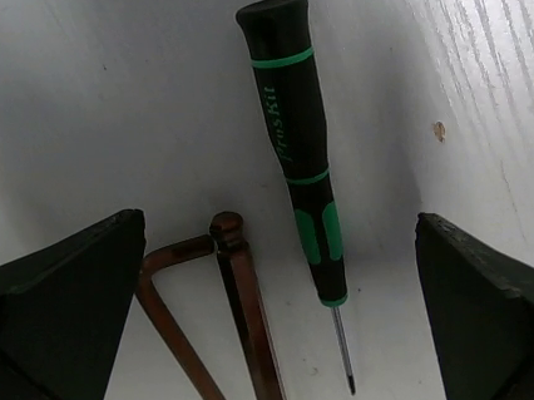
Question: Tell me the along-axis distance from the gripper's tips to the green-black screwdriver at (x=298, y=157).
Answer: 0.7cm

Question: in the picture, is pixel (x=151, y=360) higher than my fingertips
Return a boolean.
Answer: false

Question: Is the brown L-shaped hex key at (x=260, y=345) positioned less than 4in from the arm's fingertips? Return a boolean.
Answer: true

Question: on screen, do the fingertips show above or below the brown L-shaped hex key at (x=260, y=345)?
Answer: above

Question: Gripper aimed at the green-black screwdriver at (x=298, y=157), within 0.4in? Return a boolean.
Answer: false

